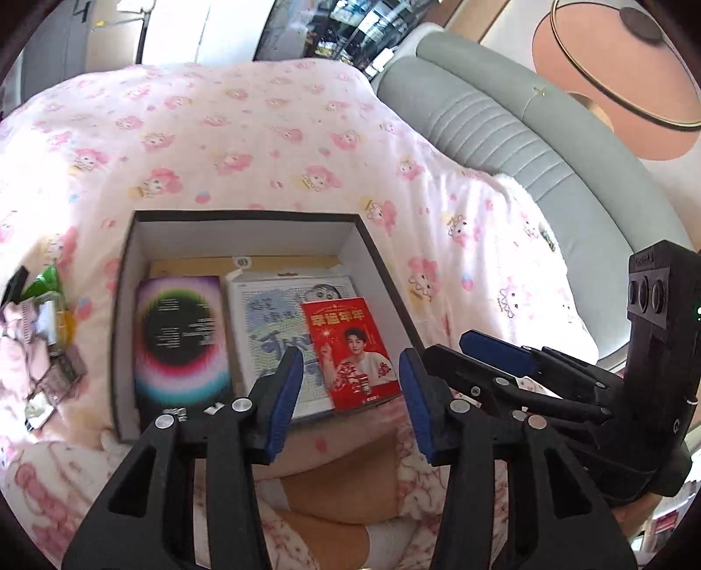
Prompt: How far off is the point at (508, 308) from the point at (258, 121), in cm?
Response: 78.5

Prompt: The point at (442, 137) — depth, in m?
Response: 0.842

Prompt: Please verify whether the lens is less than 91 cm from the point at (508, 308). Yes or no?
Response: Yes.

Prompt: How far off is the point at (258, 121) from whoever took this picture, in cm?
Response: 62.9

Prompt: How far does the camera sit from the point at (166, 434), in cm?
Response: 6.8

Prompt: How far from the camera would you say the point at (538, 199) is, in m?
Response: 0.643

